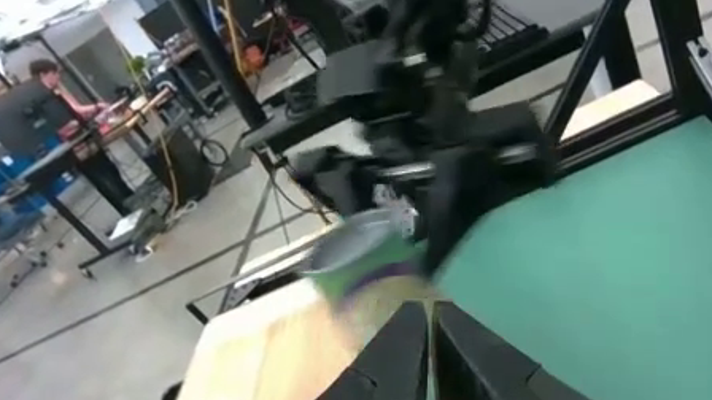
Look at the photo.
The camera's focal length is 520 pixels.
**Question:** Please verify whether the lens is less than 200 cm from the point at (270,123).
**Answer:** yes

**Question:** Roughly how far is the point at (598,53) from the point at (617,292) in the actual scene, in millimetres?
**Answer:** 295 mm

